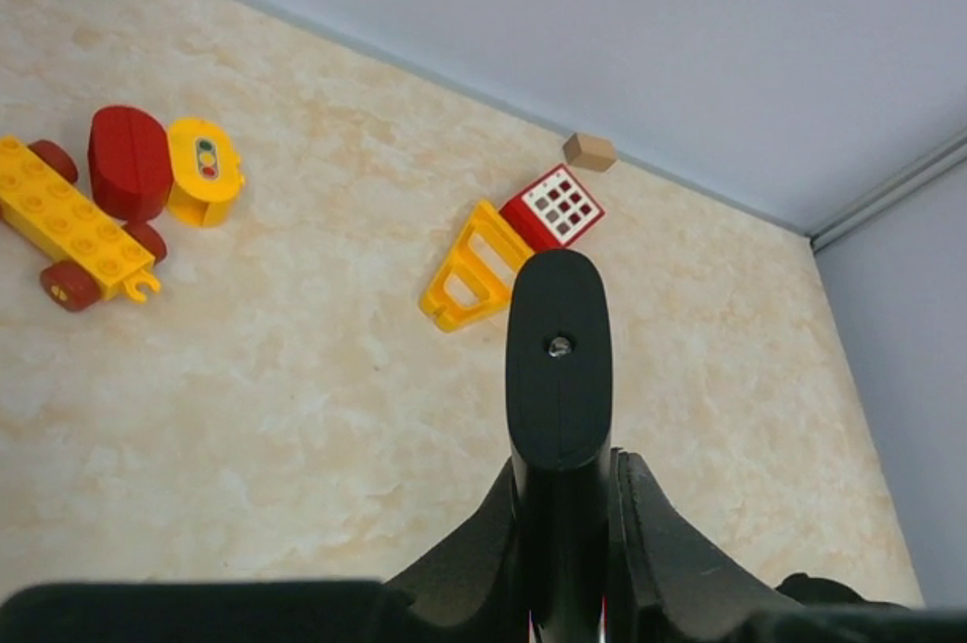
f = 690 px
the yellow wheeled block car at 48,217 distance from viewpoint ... 36.6 cm
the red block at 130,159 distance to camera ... 40.3 cm
